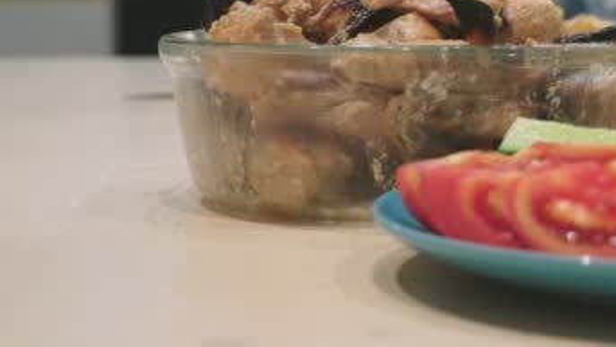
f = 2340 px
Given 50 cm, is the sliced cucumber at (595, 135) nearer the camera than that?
No

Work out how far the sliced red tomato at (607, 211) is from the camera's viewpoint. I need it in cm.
78.2 cm

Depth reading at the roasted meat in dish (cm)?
94.3 cm

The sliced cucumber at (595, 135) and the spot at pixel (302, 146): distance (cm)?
13.4 cm

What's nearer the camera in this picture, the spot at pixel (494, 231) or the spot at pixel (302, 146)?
The spot at pixel (494, 231)

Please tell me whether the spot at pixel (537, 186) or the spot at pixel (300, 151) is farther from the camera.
The spot at pixel (300, 151)

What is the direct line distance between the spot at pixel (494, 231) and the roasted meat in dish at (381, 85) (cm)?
15.6 cm

